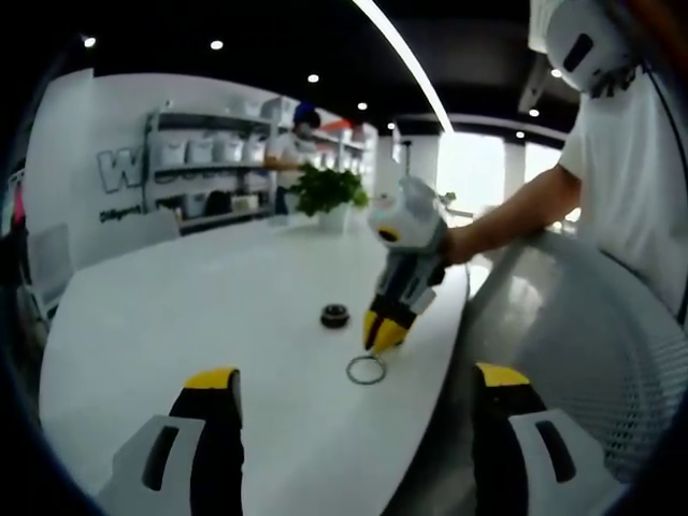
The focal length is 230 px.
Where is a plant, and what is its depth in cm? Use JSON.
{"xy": [326, 188], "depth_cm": 91.2}
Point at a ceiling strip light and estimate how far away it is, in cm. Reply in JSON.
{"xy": [435, 106], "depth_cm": 306.2}
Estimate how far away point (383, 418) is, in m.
0.182
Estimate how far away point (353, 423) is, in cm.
17.7
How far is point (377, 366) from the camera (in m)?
0.254
